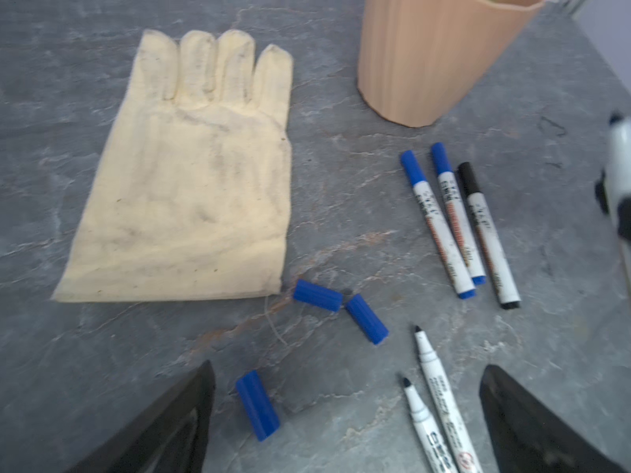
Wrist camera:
[request] Tell me if the point at (249, 323) is farther away than the point at (628, 364). (yes/no)
[reply] No
[request] How far into the scene is the point at (257, 308), counting from the camera? (Unit: cm) Tell me briefly.
[reply] 19.1 cm from the camera.
[request] Estimate the true distance between the point at (249, 323) and the point at (628, 364). (Unit: cm) Tell me briefly.
[reply] About 33.1 cm apart.
